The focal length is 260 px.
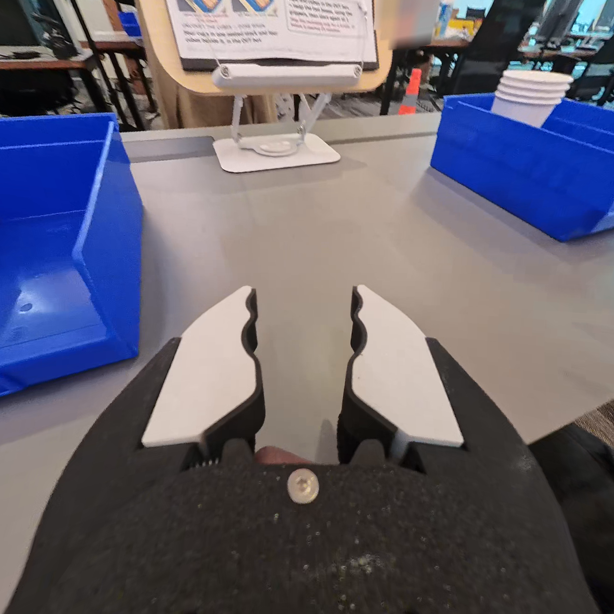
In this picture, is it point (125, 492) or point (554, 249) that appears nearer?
point (125, 492)

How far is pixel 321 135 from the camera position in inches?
23.18

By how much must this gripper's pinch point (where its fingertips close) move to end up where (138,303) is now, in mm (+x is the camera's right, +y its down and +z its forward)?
(-153, 6, 93)

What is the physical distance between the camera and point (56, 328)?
0.222 metres

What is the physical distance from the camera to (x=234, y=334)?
0.302ft

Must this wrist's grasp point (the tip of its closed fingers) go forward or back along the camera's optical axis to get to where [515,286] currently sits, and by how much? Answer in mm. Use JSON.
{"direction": "forward", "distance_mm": 135}

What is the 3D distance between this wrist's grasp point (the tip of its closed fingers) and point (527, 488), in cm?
11.2

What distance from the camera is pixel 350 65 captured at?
370mm

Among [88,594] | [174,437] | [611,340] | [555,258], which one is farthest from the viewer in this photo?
[555,258]

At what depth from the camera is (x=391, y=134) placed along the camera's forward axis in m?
0.613

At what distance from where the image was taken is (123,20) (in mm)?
1634

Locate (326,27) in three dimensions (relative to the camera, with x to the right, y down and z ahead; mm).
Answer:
(27, -389, 358)

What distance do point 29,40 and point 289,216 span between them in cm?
306.7

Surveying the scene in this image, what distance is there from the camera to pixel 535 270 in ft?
0.975

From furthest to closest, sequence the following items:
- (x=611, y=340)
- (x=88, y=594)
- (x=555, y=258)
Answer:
(x=555, y=258) > (x=611, y=340) > (x=88, y=594)

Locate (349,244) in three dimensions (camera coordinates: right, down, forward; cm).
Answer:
(5.3, -7.8, 32.0)

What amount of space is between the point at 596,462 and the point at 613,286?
20.3 centimetres

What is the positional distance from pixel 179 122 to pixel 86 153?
1.390m

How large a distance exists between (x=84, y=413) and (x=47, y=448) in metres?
0.025

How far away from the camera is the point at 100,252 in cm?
16.3

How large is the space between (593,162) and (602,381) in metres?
0.240

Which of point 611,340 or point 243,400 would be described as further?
point 611,340

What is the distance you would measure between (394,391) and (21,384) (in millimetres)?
225

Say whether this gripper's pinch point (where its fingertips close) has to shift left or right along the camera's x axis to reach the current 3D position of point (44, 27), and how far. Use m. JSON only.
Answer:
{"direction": "left", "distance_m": 1.888}

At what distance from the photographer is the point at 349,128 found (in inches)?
24.73

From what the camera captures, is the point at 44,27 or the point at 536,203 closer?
the point at 536,203

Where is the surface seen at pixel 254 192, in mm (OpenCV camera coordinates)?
(-81, -179, 400)
